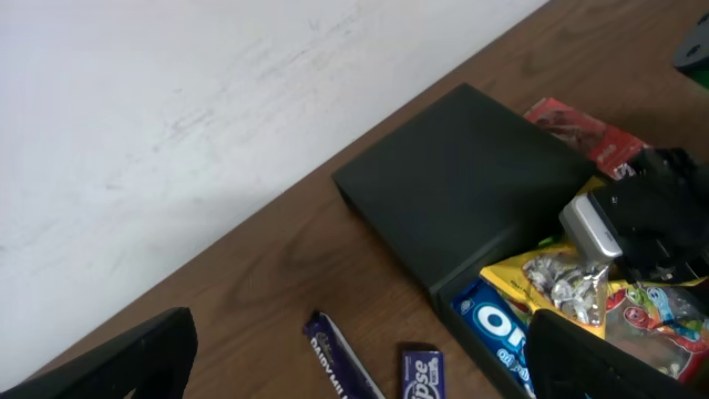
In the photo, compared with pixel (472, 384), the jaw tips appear higher.
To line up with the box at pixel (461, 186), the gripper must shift right.
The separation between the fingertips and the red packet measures 16.9 inches.
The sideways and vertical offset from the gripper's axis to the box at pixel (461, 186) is 4.1 inches right and 2.9 inches down.
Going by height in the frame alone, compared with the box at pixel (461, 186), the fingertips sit lower.
